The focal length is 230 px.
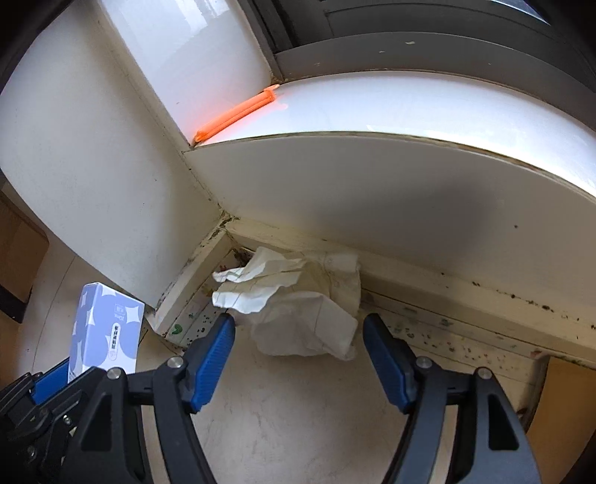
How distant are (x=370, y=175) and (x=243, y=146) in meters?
0.07

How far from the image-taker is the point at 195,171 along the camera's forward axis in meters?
0.16

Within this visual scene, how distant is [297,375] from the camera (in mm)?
138

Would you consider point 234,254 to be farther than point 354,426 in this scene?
Yes

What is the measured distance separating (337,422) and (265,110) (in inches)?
7.96

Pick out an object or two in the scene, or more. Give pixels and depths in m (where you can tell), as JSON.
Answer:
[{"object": "white window sill", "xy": [410, 112]}, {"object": "orange clip", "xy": [238, 114], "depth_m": 0.134}, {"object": "crumpled white paper", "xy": [298, 309], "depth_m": 0.112}]

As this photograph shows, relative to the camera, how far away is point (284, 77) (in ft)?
0.53

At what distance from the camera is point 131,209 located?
128mm

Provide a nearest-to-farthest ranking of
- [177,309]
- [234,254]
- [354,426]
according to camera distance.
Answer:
[354,426] → [177,309] → [234,254]

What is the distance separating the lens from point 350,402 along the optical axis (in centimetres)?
11.8

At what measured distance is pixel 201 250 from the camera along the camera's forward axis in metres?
0.18

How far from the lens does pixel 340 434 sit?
0.11m

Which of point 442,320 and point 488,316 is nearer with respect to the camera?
point 488,316

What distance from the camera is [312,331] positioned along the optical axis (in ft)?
0.37

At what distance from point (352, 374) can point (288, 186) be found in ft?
0.40

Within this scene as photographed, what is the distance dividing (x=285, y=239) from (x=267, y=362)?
8.9 centimetres

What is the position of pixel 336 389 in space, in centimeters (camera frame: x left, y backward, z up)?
(-2.4, -12.5, -8.5)

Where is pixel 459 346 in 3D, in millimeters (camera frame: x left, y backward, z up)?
(-103, -111, -58)
